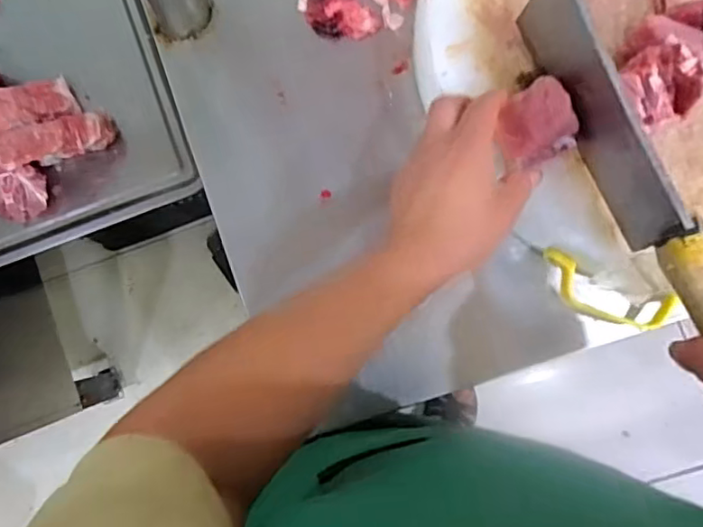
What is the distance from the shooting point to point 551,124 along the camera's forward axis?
0.46 m

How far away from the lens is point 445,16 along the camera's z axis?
51.4cm

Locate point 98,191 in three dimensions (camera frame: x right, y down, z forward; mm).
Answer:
(-343, -98, 753)

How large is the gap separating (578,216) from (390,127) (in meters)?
0.18

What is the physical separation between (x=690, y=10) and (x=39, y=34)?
0.75 meters

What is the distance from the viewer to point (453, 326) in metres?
0.55

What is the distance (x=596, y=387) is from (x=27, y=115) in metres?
1.23

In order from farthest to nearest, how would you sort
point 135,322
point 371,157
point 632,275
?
point 135,322 > point 371,157 > point 632,275

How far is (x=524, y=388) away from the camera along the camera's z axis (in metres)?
1.41

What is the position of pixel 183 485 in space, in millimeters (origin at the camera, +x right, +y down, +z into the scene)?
(-71, 94, 240)

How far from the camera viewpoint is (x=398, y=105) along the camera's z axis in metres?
0.57

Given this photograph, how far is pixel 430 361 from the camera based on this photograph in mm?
549

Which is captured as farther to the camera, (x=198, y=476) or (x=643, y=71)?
(x=643, y=71)

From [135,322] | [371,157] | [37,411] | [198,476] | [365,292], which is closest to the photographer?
[198,476]

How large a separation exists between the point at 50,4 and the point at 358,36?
49.2 cm

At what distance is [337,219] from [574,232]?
19.9cm

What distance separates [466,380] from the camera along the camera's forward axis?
55.1 cm

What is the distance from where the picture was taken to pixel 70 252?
1271 mm

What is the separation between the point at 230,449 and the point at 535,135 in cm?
32.5

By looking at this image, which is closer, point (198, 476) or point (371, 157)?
point (198, 476)

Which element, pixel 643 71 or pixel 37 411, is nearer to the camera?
pixel 643 71

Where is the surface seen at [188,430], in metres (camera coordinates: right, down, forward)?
(-0.077, 0.079, 0.269)

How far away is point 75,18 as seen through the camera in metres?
0.77
